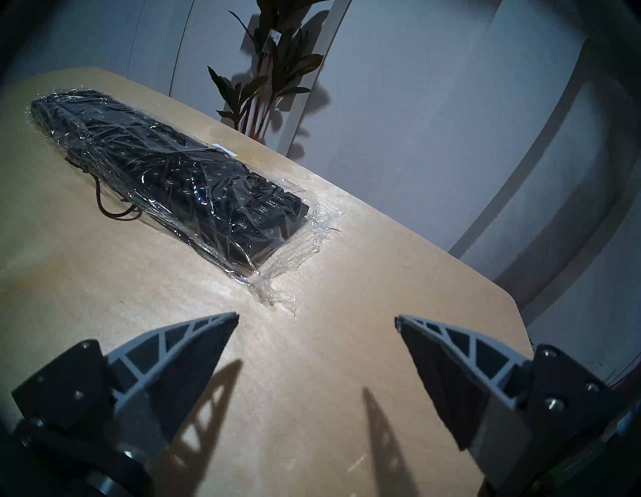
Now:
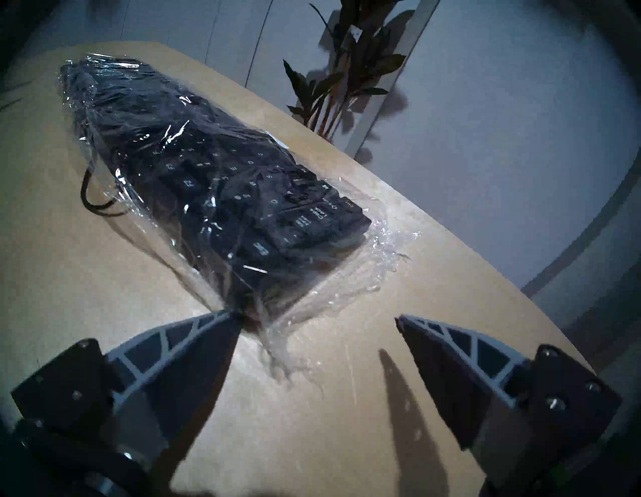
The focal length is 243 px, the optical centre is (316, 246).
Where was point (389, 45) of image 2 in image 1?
[307, 46]
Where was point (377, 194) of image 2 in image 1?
[311, 184]
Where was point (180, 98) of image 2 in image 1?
[151, 128]
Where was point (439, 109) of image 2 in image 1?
[359, 101]
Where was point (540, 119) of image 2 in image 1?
[449, 100]
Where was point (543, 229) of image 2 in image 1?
[462, 195]
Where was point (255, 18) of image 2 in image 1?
[175, 26]
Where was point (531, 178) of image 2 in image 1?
[446, 154]
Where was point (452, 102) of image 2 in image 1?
[370, 94]
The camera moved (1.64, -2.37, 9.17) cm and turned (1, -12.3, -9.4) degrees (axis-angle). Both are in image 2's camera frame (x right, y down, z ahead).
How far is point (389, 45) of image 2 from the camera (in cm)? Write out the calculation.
Same point in image 1: (307, 46)
Lens distortion: too large to triangulate
Estimated depth ~ 118.3 cm
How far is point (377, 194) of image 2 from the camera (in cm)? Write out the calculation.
Same point in image 1: (311, 184)
Lens distortion: small
With the camera's turn undone = (311, 184) rotated by (-1, 12.3, 9.4) degrees = (374, 191)
Disparity in x = 374 - 377 = -3 px, too small to triangulate
Estimated depth ~ 28.4 cm
